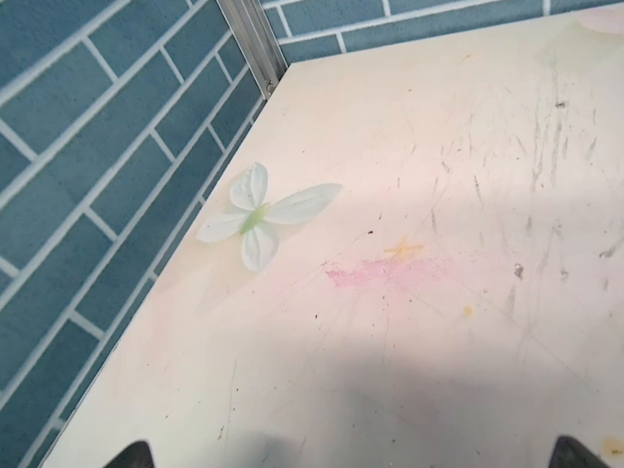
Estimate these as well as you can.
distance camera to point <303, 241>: 0.28m
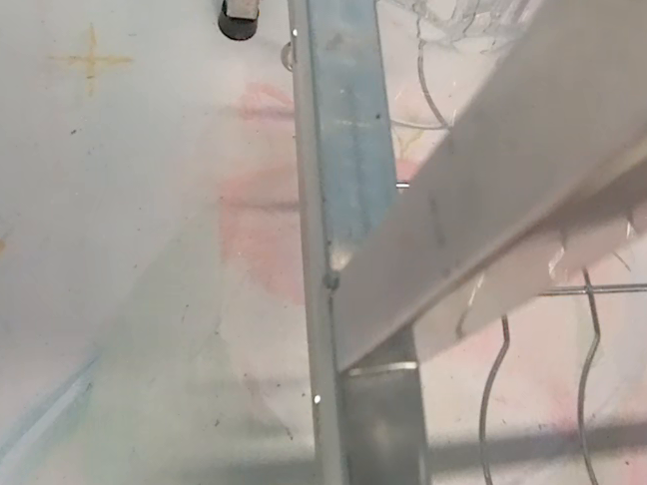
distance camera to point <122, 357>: 0.23m
